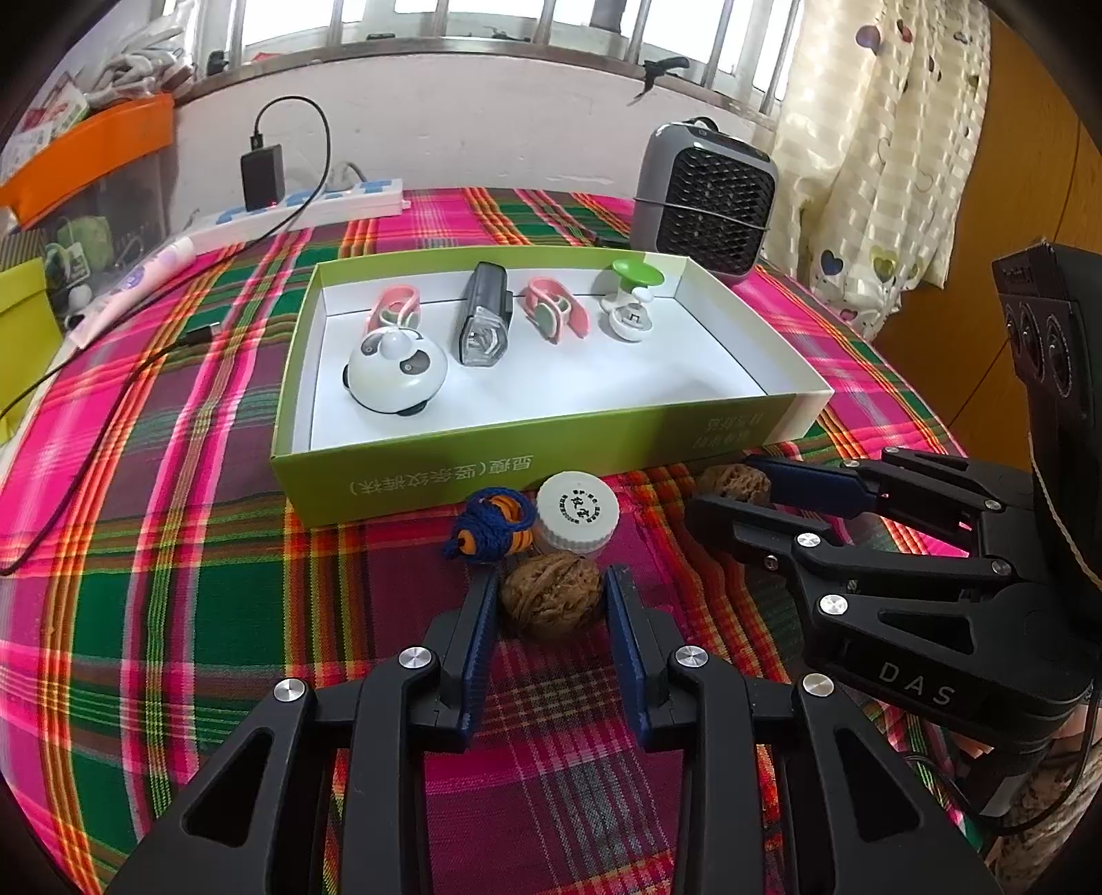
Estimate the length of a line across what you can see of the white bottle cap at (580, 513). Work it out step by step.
Physical size ≈ 2.5 cm
Edge pixels: (536, 508), (617, 519)
Size in pixels = √((617 - 536)² + (519 - 508)²) = 82 px
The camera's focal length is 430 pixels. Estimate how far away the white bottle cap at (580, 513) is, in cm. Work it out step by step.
Depth = focal length · physical size / size in pixels = 430 · 2.5 / 82 = 13.1 cm
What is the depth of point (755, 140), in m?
0.501
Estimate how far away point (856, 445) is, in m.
0.212
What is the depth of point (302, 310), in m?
0.150
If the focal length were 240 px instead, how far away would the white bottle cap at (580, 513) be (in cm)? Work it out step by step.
Depth = focal length · physical size / size in pixels = 240 · 2.5 / 82 = 7.3 cm
